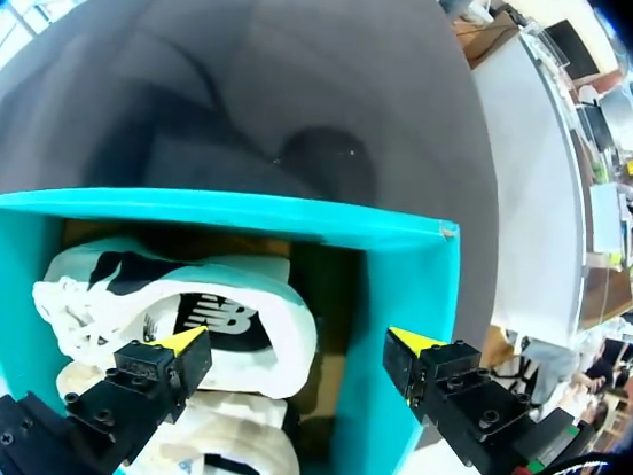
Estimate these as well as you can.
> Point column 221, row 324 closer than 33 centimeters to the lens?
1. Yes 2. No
1.
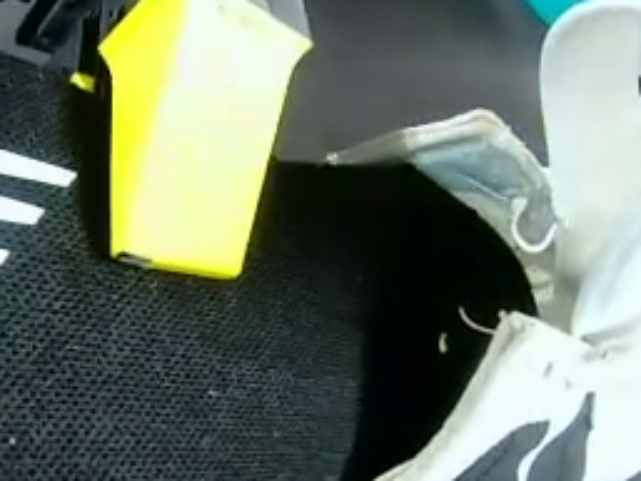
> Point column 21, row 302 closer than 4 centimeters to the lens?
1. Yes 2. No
2.
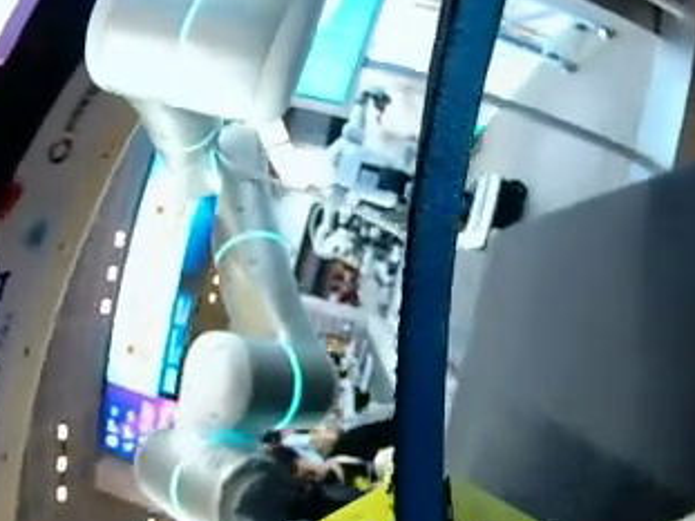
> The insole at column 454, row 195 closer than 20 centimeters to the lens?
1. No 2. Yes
2.
